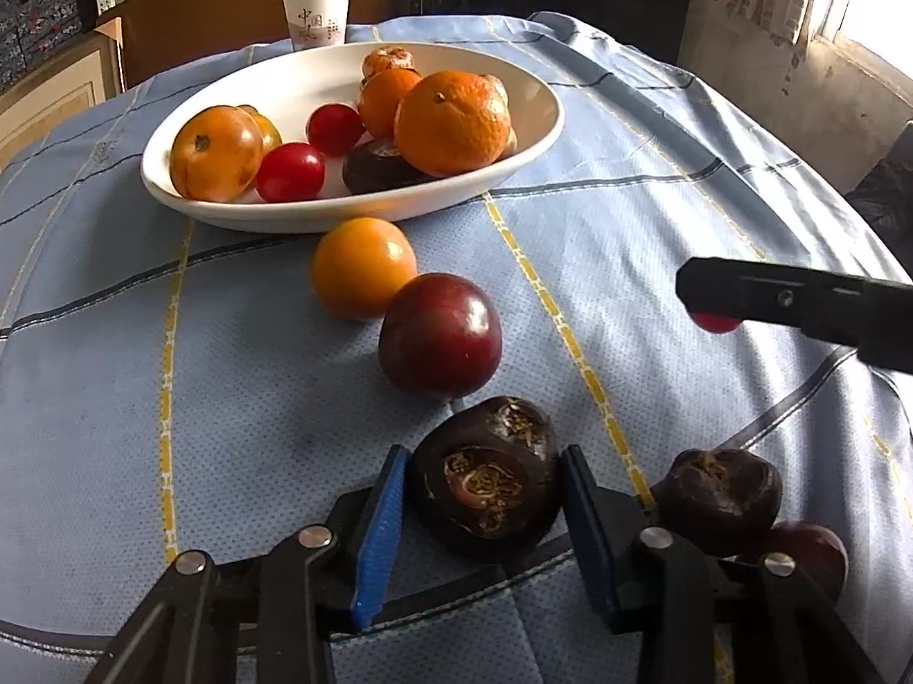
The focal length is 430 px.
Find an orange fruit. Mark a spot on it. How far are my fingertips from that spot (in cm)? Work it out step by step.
Where the fingertips would meet: pixel (483, 463), depth ≈ 13.1 cm
Orange fruit: pixel (365, 259), depth ≈ 13.5 cm
Ahead = object depth − fingertip depth = 13.5 − 13.1 = 0.4 cm
Right of the fingertips ≈ -3.9 cm
Down from the fingertips ≈ -6.5 cm
Straight-line distance = √(ahead² + right² + down²) = √(0.4² + (-3.9)² + (-6.5)²) = 7.6 cm
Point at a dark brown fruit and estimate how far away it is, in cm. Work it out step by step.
Location: (481, 478)
Opposite edges: (418, 513), (557, 453)
Size in the image = √((557 − 418)² + (513 − 453)²) = 151 px
Real size ≈ 4.2 cm
Depth = focal length × real size ÷ size in the image = 430 × 4.2 ÷ 151 = 12.0 cm
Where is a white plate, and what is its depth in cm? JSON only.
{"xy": [291, 85], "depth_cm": 26.3}
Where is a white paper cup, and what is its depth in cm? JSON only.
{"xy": [315, 10], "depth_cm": 29.0}
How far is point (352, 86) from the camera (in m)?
0.280
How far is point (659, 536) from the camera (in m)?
0.076
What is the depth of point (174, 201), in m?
0.141
